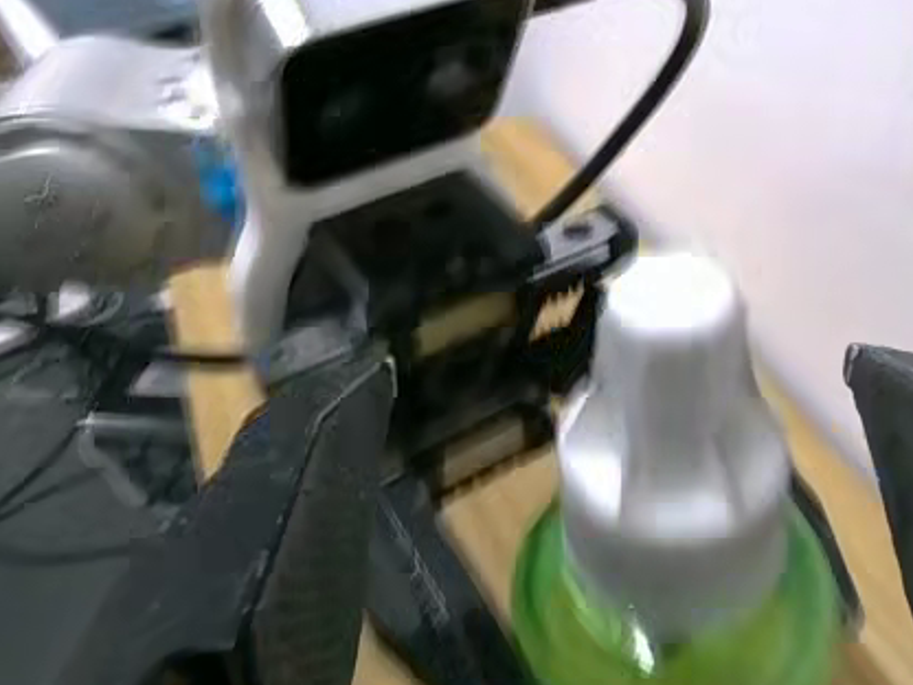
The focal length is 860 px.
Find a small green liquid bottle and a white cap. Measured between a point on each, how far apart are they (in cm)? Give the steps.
Small green liquid bottle: at (674, 600), depth ≈ 9.6 cm
White cap: at (674, 457), depth ≈ 8.7 cm
Gap in the image plane ≈ 1.8 cm
Depth gap = 9.6 - 8.7 = 0.9 cm
Total distance = √(gap in the image plane² + depth gap²) = √(1.8² + 0.9²) = 2.0 cm
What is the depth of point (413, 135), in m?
0.158
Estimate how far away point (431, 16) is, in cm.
13.0
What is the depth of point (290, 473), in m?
0.073
